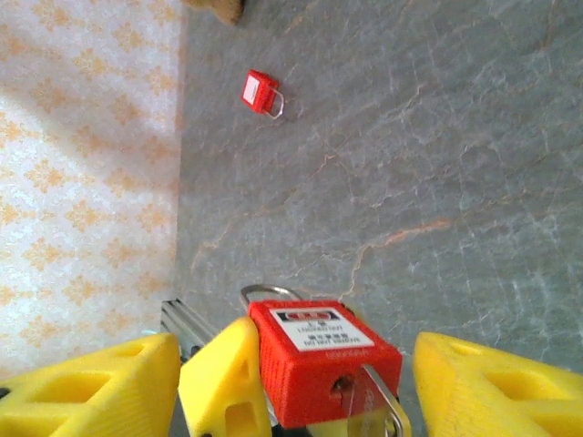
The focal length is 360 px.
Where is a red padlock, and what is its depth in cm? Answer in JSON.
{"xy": [260, 90], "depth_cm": 39.7}
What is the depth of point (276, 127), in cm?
40.3
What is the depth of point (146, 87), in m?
0.715
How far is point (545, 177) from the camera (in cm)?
18.5
